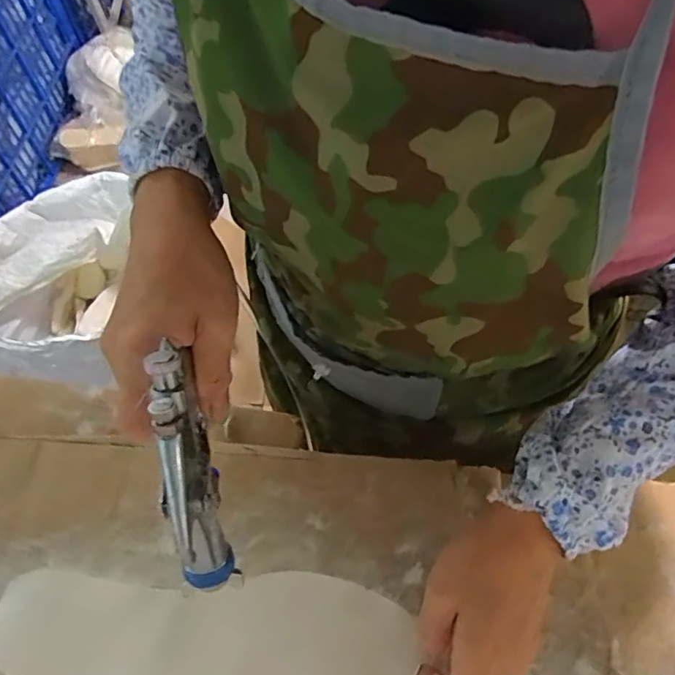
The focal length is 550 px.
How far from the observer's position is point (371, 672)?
0.333 meters

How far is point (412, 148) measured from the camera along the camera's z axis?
19.4 cm

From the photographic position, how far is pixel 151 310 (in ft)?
0.896

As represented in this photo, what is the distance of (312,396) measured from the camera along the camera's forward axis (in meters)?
0.504

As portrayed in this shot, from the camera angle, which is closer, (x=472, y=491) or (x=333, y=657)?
(x=333, y=657)

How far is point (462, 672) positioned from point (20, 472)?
0.354 m

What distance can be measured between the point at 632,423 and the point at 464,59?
0.217 metres

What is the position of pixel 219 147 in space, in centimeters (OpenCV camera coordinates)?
(-5.4, -8.6, 25.9)

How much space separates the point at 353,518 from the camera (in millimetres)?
393

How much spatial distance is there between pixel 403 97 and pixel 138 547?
0.337 m

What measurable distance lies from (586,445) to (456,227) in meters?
0.162

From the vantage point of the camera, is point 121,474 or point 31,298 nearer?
point 121,474

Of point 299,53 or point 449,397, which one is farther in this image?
point 449,397

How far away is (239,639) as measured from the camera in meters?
0.345

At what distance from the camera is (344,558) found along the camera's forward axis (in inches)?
14.97

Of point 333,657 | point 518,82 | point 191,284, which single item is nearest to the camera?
point 518,82

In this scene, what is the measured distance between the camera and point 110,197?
3.703 feet

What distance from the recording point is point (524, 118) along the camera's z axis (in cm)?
17.8

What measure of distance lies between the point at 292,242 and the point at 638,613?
1.179 ft

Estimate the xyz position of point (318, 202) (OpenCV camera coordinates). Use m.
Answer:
(-0.007, -0.055, 0.232)

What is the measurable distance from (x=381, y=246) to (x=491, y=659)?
8.55 inches

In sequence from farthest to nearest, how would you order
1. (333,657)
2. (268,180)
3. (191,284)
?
(333,657) > (191,284) > (268,180)

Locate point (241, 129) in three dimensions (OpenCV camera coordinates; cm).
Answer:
(-4.0, -8.7, 24.0)
